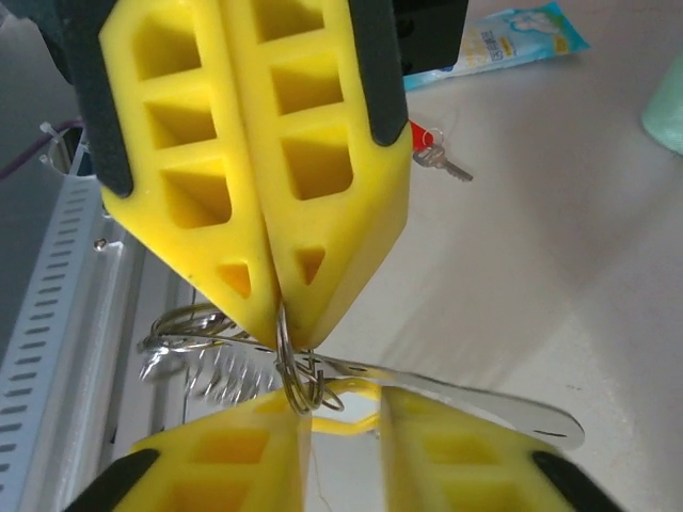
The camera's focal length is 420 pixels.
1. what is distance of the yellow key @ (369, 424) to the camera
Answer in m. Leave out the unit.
0.234
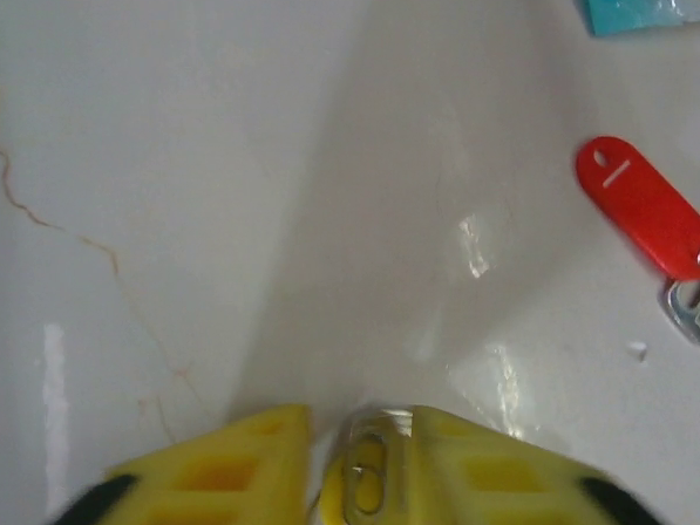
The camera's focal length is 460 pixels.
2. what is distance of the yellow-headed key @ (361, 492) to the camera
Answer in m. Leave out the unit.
0.092
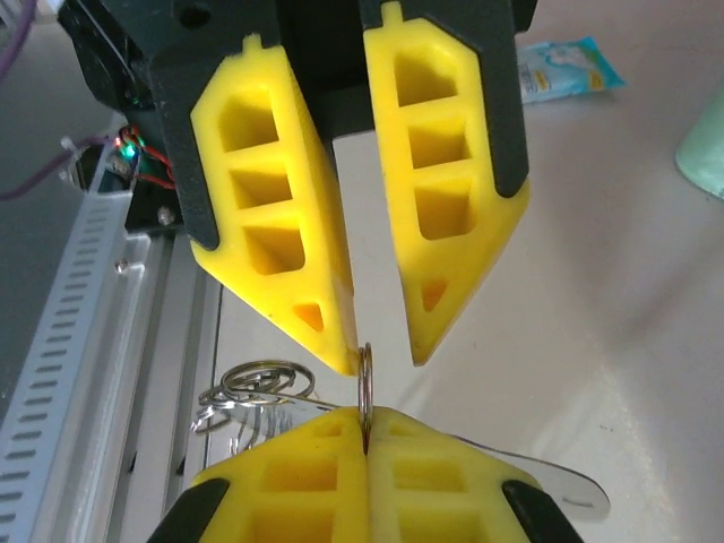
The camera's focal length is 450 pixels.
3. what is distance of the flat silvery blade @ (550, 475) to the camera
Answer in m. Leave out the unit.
0.235
